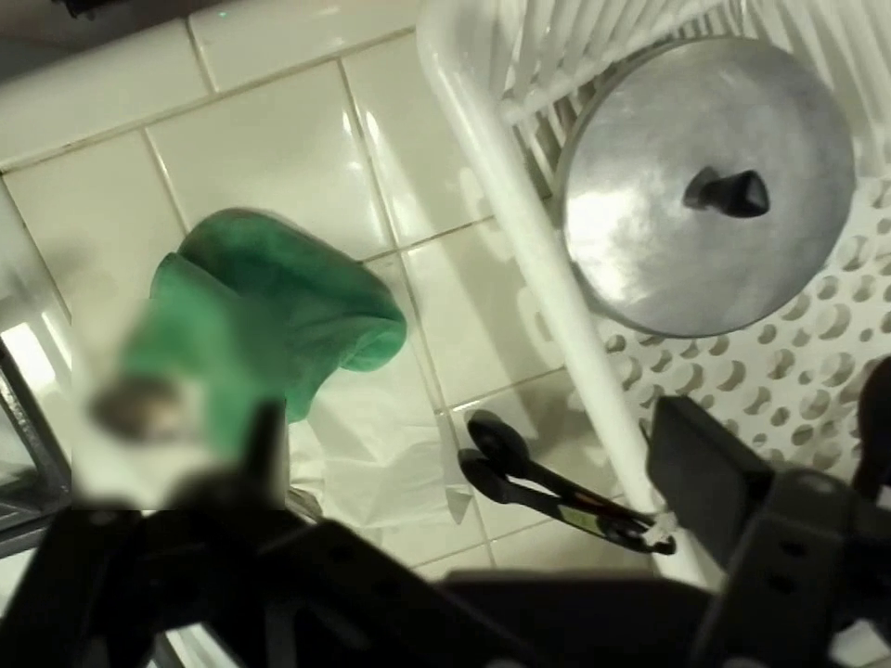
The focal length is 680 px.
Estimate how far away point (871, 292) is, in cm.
44.3
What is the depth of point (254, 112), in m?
0.376
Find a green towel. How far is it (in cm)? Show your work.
Location: (305, 298)
Endpoints: (171, 254), (319, 386)
Span in pixels = √((319 - 171)² + (386 - 254)²) = 198 px
True span ≈ 11.1 cm
Distance from the camera = focal length · true span / span in pixels = 680 · 11.1 / 198 = 38.1 cm
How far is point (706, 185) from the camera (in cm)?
34.8
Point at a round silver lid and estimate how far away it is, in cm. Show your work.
Location: (714, 185)
Endpoints: (702, 40), (714, 334)
Span in pixels = √((714 - 702)² + (334 - 40)²) = 294 px
True span ≈ 15.3 cm
Distance from the camera = focal length · true span / span in pixels = 680 · 15.3 / 294 = 35.4 cm
